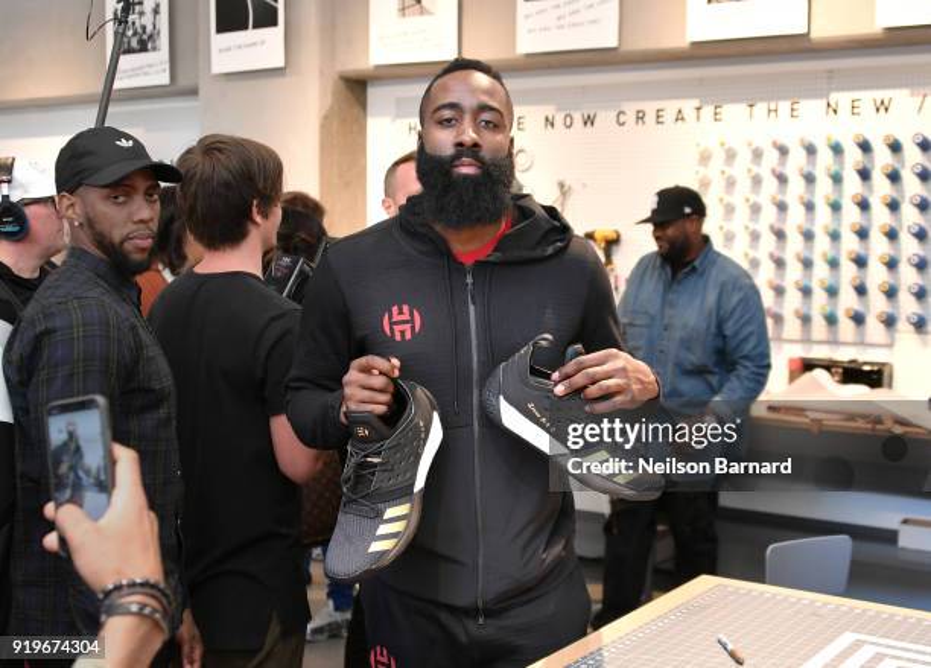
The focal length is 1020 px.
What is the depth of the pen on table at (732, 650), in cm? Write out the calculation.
Edges: (718, 636), (744, 665)
Physical size ≈ 7.4 cm
Size in the image = √((744 - 718)² + (665 - 636)²) = 39 px
Depth = focal length · physical size / size in the image = 1020 · 7.4 / 39 = 193.5 cm
